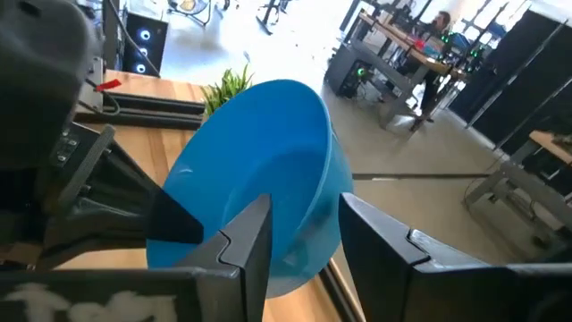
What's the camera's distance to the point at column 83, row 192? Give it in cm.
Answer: I'd estimate 13.6cm.
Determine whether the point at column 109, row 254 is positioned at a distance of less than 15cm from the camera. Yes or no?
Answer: no
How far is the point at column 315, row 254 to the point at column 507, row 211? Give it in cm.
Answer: Somewhere around 365.6cm.
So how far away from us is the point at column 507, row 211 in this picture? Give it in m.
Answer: 2.944m.
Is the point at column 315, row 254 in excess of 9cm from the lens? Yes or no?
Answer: yes
